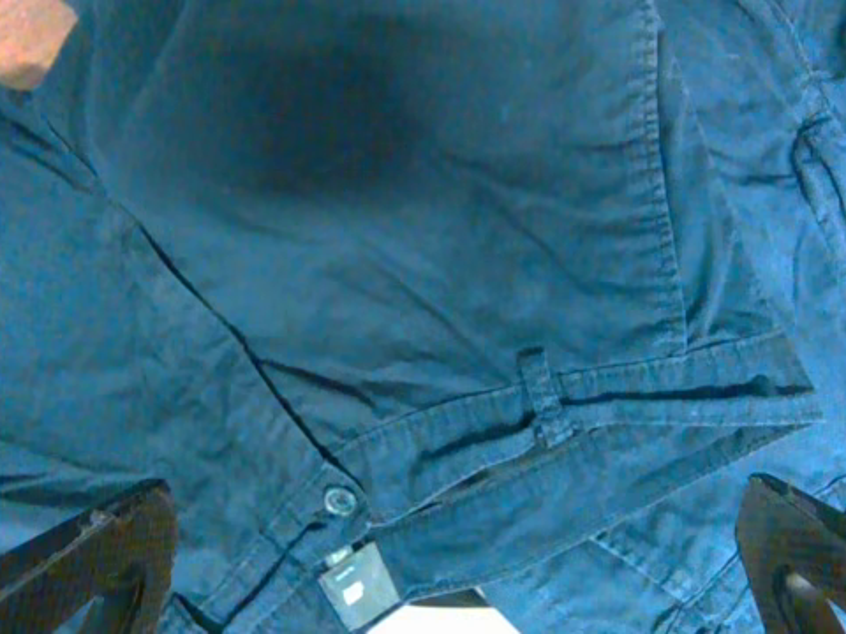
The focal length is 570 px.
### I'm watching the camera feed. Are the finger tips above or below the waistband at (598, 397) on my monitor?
The finger tips appear below the waistband at (598, 397) in the image.

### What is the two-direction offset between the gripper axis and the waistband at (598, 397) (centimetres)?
You'd move 6.4 centimetres to the right and 6.7 centimetres down.

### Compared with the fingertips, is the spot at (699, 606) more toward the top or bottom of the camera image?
The spot at (699, 606) is nearer the bottom of the camera image than the fingertips.

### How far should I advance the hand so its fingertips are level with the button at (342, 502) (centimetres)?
The button at (342, 502) is 12.9 centimetres ahead.

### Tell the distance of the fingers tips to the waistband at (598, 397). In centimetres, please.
About 17.2 centimetres straight-line.

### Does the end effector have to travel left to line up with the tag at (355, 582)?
yep

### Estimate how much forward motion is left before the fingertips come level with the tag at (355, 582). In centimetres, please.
Approximately 11.9 centimetres.

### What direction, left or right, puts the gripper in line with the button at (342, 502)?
Easy: left.

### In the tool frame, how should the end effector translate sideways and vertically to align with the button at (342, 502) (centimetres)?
To line the gripper up with the button at (342, 502) in its own frame, it should move 5.0 centimetres to the left and 11.5 centimetres down.

